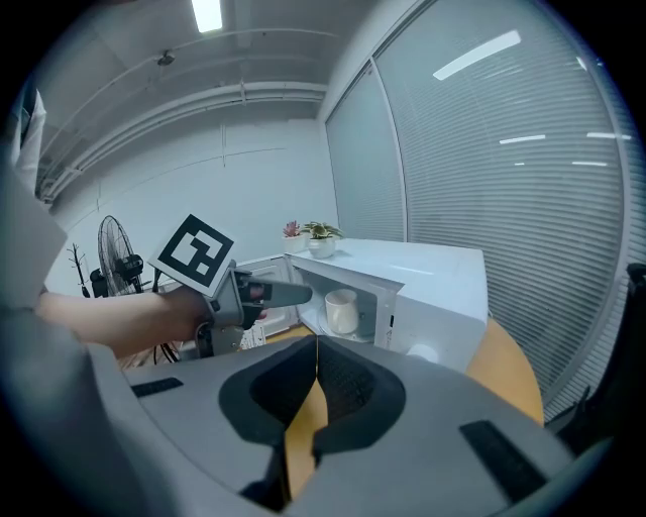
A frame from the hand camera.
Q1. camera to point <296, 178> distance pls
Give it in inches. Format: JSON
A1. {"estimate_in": 71.7}

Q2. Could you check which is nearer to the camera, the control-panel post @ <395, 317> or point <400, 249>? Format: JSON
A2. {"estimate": "control-panel post @ <395, 317>"}

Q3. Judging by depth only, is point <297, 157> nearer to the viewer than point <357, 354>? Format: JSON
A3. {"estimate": false}

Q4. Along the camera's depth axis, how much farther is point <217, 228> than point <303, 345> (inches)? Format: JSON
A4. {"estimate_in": 1.5}

